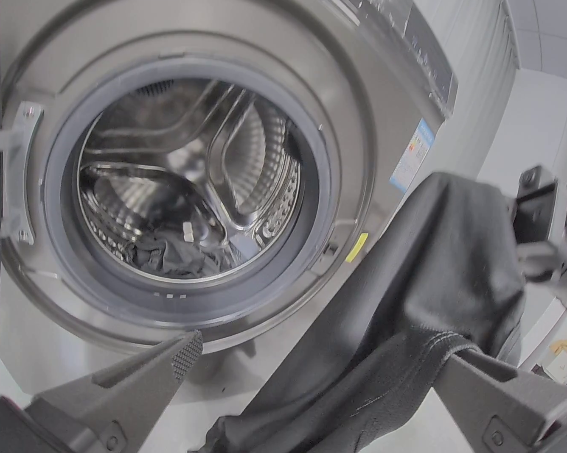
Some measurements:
Operator: Which is the closer of the two, pixel column 198, row 282 or pixel column 368, row 171? Answer in JSON.
Robot: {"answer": "pixel column 368, row 171"}
Operator: distance camera pixel column 245, row 49
Use inches. Answer in JSON.
Robot: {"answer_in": 6.3}
Operator: Depth estimate for pixel column 177, row 126, please. Use inches. Answer in JSON.
Robot: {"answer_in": 15.5}
Operator: depth of pixel column 161, row 109
Use inches. Answer in JSON.
Robot: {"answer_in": 14.7}
